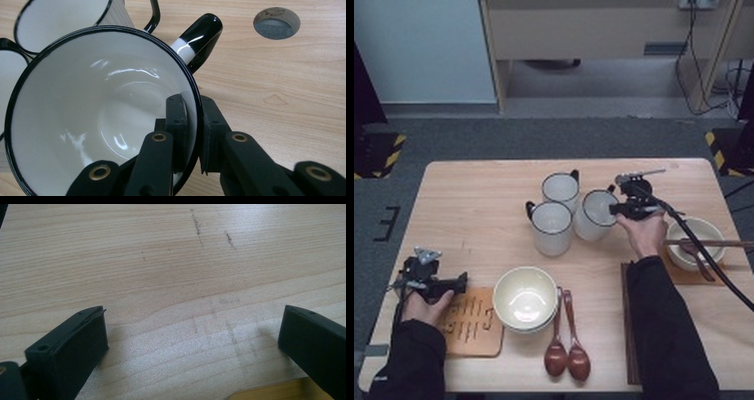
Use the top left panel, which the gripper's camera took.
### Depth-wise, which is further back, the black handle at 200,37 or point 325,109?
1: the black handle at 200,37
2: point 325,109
2

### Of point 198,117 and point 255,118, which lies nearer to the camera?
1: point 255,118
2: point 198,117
2

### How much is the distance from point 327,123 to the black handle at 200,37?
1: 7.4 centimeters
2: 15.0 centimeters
2

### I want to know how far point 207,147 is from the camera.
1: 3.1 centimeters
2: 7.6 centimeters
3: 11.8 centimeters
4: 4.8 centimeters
2

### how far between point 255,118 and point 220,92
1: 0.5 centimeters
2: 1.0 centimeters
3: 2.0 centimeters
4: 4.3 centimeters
4

